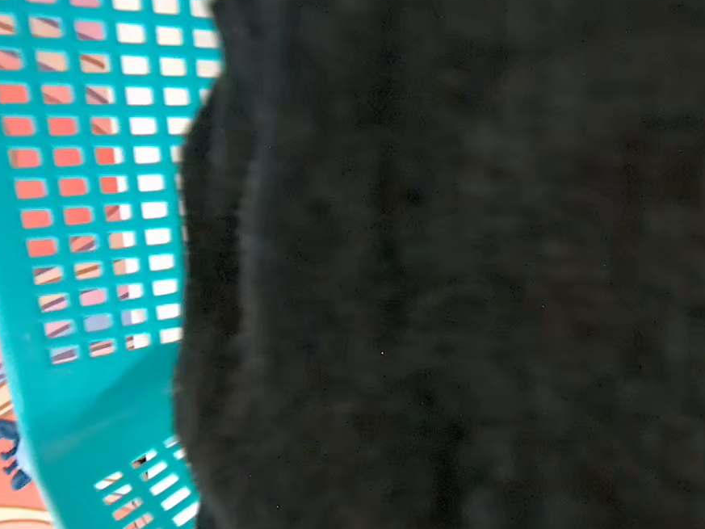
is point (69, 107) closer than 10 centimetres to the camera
no

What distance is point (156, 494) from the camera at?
22.9 centimetres

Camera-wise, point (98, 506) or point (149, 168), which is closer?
point (98, 506)

